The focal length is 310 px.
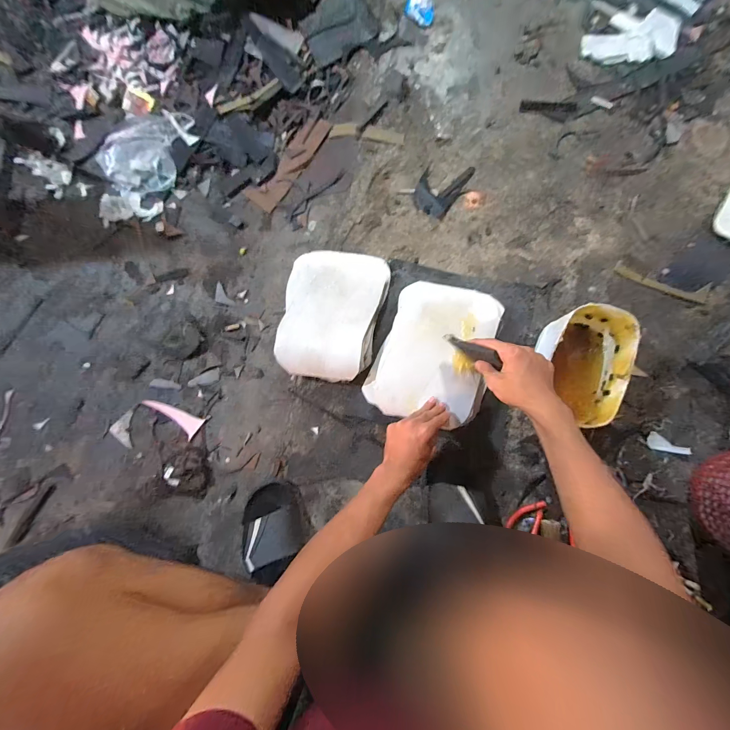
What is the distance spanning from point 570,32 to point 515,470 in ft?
3.158

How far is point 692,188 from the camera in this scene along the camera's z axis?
641mm

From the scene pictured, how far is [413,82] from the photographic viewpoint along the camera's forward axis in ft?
2.372

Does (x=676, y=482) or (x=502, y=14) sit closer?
(x=676, y=482)

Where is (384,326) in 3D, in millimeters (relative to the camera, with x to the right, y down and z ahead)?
(40, -80, 647)

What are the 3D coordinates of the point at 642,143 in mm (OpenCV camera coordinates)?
(586, -467, 663)

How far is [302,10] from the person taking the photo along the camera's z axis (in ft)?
2.566

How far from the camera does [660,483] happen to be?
56.1cm

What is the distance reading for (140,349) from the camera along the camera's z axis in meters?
0.739

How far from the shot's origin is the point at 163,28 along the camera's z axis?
31.47 inches

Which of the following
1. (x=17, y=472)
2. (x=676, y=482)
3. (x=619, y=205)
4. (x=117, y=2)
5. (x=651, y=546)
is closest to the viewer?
(x=651, y=546)

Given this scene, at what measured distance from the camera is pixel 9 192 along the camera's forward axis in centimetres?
74.5

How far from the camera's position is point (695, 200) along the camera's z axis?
636 mm

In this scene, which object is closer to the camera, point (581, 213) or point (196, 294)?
point (581, 213)

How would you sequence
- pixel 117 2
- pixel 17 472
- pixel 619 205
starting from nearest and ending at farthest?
pixel 619 205 → pixel 17 472 → pixel 117 2

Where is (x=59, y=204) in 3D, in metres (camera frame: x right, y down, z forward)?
(-0.758, -0.398, 0.780)

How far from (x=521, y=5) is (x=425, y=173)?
0.468 metres

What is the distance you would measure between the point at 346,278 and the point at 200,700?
0.589m

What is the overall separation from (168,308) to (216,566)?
23.05 inches

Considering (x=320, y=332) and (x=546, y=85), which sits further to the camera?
(x=546, y=85)

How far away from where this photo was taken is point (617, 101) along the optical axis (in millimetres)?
683

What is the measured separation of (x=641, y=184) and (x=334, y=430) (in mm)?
811

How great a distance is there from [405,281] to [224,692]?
0.629 meters
